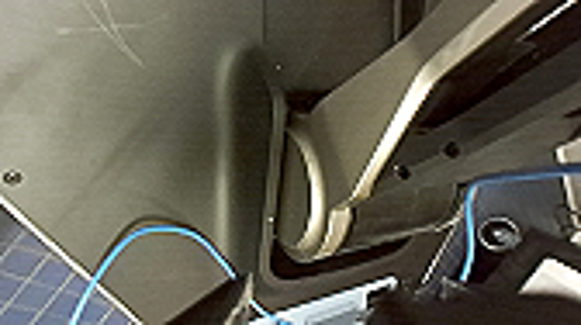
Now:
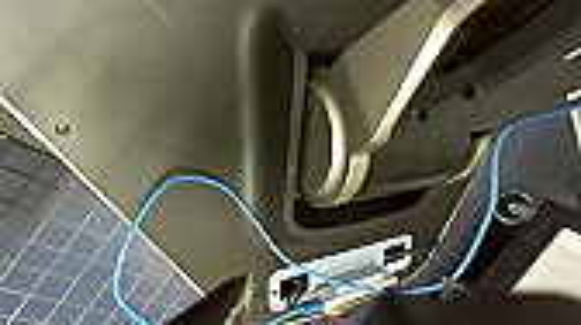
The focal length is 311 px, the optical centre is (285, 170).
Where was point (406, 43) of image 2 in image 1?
[390, 100]
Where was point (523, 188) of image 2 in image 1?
[509, 216]
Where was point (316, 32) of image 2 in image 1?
[300, 71]
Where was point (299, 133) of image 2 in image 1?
[277, 181]
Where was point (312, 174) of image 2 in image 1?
[291, 225]
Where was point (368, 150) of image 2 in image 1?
[348, 205]
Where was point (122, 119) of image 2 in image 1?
[82, 165]
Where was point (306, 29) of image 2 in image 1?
[289, 68]
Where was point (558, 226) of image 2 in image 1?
[541, 257]
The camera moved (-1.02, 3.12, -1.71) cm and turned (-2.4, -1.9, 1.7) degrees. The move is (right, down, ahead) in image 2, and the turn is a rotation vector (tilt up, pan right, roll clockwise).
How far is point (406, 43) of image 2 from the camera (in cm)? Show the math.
Match in image 1: (390, 100)
Lens distortion: small
Corrected for the turn = (390, 100) rotated by (2.4, 1.9, -1.7) degrees = (400, 82)
Disparity in y = 82 - 43 = 39 px
Pixels from centre = 82 - 170 = -88 px
Depth = (focal length · move down - pixels from centre · move ahead) / disparity = (311 · 3.12 - (-88) · (-1.71)) / 39 = (970.32 - 150.48) / 39 = 819.84 / 39 = 21.0 cm
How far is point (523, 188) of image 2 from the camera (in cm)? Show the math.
Match in image 1: (509, 216)
Lens distortion: small
Corrected for the turn = (509, 216) rotated by (2.4, 1.9, -1.7) degrees = (525, 197)
Disparity in y = 197 - 188 = 9 px, too small to triangulate
Estimated depth ≈ 124.6 cm
